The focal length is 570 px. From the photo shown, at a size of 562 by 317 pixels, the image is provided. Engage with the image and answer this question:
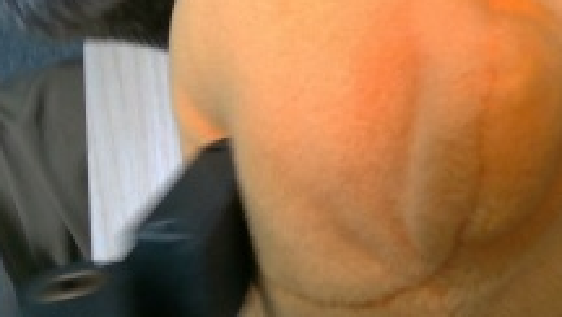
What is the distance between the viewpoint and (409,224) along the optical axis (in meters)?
0.07

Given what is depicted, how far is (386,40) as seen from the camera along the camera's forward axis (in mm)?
65

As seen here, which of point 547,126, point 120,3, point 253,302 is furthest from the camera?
point 120,3

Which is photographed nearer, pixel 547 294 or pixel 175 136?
pixel 547 294

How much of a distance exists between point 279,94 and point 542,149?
0.03 metres

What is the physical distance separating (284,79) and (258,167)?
0.01m

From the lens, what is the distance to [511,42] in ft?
0.20

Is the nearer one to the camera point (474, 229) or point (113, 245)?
point (474, 229)

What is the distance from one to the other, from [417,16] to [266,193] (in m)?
0.03

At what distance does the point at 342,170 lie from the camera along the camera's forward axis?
2.59 inches

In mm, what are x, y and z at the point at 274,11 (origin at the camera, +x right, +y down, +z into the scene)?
(-1, -19, 71)

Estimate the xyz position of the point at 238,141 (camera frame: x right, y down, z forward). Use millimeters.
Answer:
(-5, -2, 78)

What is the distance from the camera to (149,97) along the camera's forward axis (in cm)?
22.6

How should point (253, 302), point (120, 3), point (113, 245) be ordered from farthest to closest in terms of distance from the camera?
point (113, 245)
point (120, 3)
point (253, 302)

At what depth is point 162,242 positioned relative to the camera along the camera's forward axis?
2.72 inches

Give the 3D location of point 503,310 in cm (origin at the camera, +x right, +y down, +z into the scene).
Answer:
(2.8, 1.9, 6.8)

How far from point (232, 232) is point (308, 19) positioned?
3.0cm

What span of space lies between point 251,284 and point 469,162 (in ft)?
0.13

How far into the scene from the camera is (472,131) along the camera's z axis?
0.06 metres

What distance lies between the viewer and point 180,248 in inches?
2.71

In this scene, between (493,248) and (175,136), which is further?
(175,136)

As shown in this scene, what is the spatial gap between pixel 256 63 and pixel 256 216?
20 millimetres

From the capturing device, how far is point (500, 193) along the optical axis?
6.3 cm
